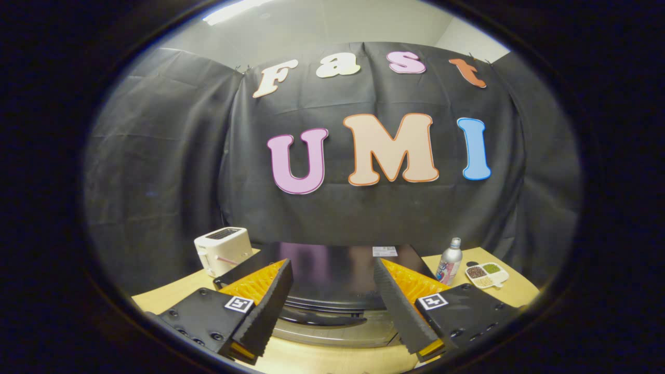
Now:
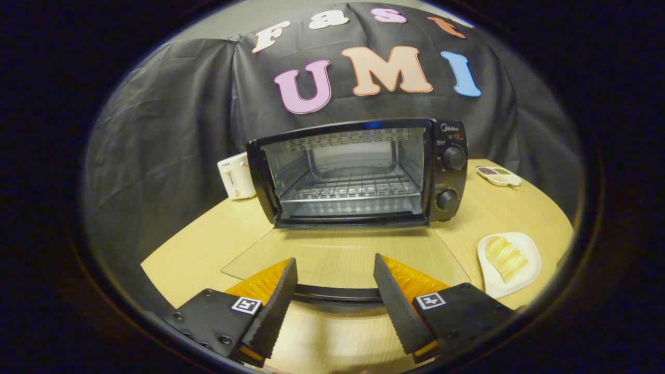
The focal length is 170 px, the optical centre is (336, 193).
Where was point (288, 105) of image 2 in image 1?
[277, 179]
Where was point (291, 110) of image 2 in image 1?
[280, 186]
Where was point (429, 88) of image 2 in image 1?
[435, 176]
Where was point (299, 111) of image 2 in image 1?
[288, 190]
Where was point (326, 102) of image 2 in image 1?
[317, 186]
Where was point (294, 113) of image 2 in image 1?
[283, 190]
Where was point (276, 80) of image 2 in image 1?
[269, 143]
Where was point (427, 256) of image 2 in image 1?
out of view
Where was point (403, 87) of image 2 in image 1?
[406, 175]
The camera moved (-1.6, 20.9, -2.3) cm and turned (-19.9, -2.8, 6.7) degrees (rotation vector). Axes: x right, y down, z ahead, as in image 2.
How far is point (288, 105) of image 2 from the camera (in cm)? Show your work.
Same point in image 1: (277, 179)
Lens distortion: too large to triangulate
Estimated depth ≈ 71.2 cm
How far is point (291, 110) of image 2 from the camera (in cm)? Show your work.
Same point in image 1: (280, 186)
Lens distortion: too large to triangulate
Estimated depth ≈ 72.3 cm
